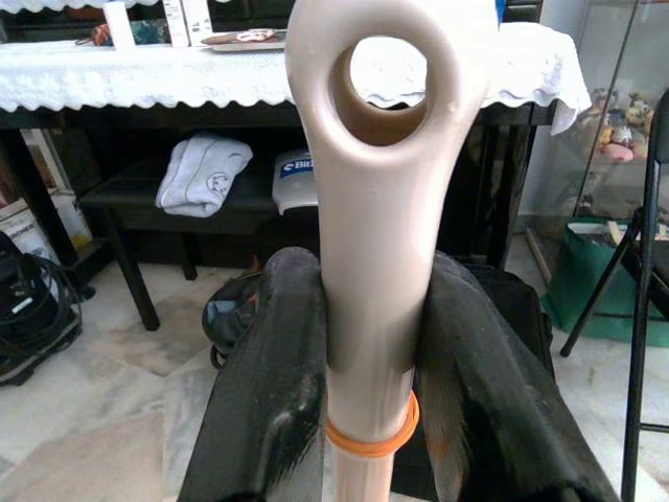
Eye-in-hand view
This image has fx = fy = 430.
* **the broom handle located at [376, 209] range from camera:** 2.6 inches
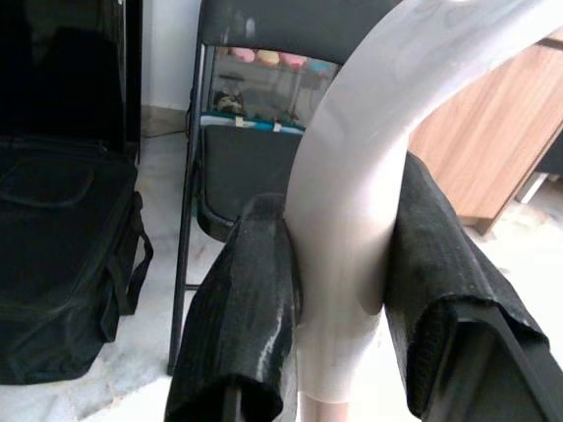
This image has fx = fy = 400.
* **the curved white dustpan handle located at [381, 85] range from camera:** 2.4 inches
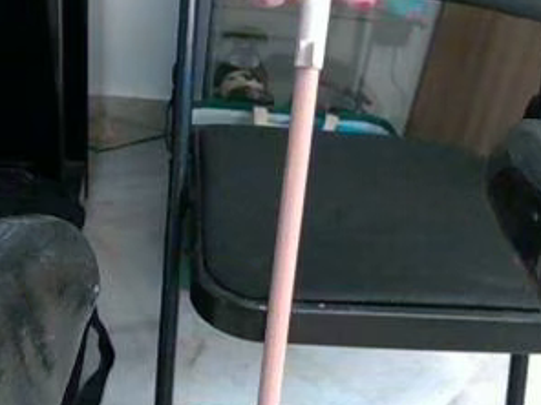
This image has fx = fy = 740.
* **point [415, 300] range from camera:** 25.0 inches
